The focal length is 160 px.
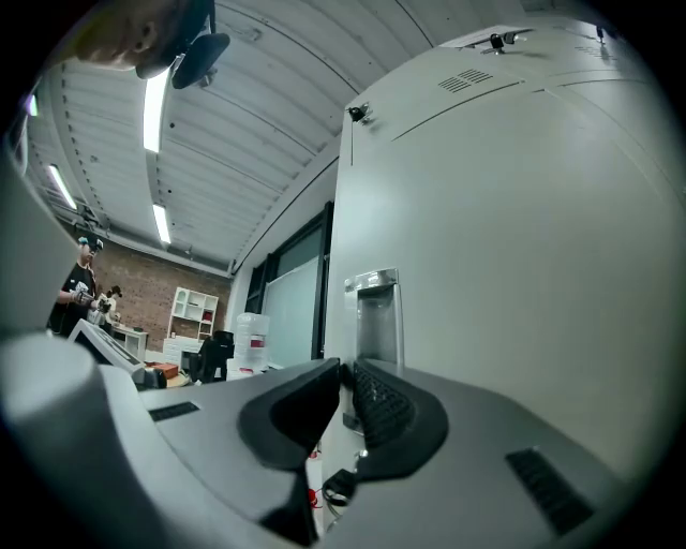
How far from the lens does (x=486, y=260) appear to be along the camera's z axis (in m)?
0.08

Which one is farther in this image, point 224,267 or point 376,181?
point 224,267

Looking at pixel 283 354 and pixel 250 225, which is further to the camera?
pixel 250 225

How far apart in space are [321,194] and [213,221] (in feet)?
6.84

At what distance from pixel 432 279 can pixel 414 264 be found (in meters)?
0.02

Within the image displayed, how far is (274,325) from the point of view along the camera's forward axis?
2.00 metres

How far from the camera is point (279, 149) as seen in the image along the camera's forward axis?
136.7cm

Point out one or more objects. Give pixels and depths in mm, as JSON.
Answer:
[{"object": "handle", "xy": [373, 317], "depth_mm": 119}]

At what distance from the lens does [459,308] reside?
0.09m

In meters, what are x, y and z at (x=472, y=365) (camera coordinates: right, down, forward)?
(0.077, 0.054, 0.077)

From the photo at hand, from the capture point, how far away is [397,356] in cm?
10.5

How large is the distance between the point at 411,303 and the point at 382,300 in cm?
2.2

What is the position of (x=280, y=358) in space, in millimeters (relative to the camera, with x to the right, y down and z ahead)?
(-762, 960, 1697)

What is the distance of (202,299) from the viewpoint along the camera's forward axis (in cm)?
297.3

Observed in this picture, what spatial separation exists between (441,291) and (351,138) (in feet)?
1.01

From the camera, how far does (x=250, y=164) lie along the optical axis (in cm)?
147.8

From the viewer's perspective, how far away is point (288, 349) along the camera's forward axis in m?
1.61

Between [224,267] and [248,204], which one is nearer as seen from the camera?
[248,204]
